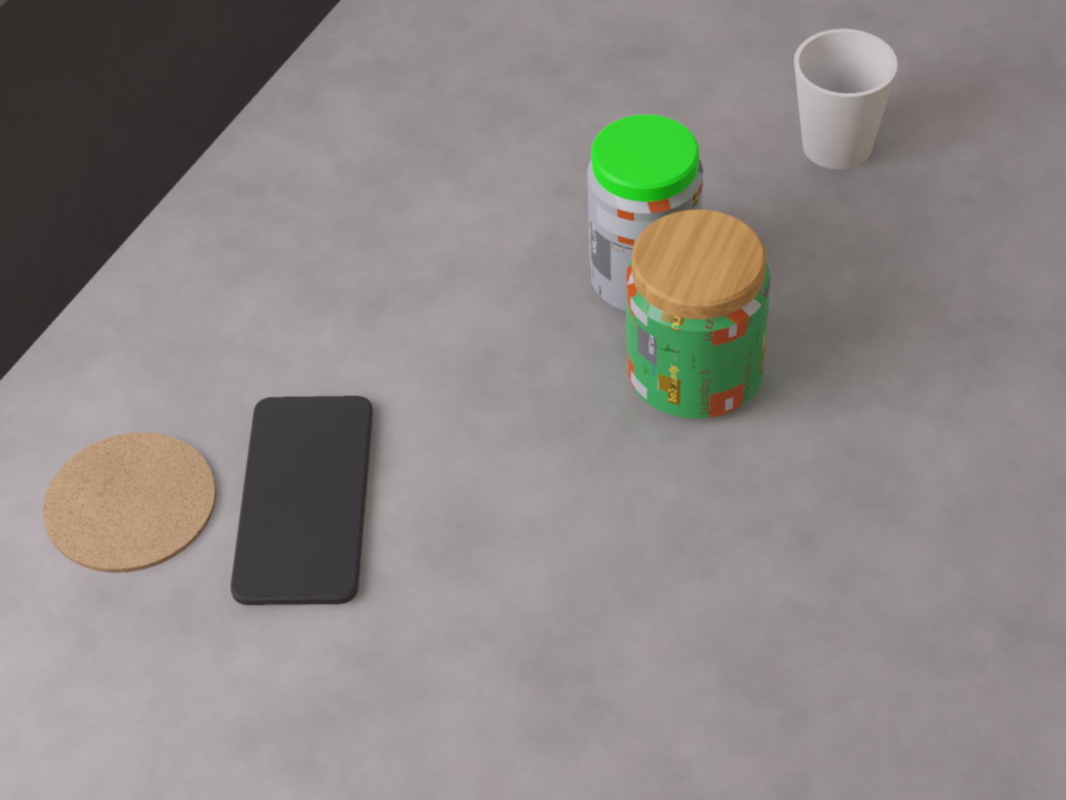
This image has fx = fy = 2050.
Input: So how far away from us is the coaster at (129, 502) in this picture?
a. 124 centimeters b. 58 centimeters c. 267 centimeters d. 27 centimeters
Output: a
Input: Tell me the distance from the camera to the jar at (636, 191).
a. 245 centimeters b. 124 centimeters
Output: b
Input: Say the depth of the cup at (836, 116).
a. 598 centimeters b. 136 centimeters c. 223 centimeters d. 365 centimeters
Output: b
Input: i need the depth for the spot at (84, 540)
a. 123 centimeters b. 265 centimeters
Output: a
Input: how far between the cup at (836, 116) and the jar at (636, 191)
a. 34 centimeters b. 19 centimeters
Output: b
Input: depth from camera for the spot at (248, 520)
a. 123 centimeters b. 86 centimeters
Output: a
